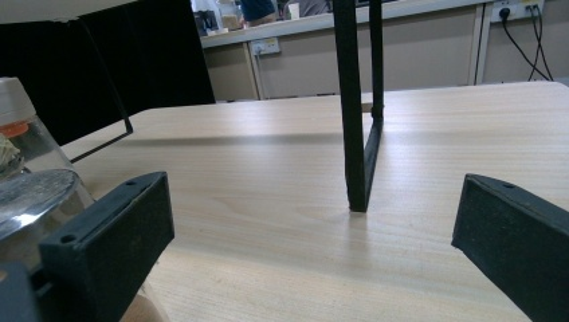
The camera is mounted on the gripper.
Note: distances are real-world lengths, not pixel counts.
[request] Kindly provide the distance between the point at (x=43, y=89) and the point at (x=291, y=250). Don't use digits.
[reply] One hundred thirty-nine centimetres.
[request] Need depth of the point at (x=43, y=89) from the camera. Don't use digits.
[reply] One hundred fifteen centimetres.
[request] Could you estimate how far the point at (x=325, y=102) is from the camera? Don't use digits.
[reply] Fifty-one centimetres.
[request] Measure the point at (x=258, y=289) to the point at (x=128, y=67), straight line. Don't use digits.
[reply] One hundred sixty-four centimetres.
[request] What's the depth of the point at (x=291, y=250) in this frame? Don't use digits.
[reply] Twenty centimetres.
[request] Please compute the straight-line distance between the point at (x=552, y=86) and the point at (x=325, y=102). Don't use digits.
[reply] Thirty-one centimetres.
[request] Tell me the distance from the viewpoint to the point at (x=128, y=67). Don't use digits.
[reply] One hundred fifty centimetres.
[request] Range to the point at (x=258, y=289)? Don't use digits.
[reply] Eighteen centimetres.
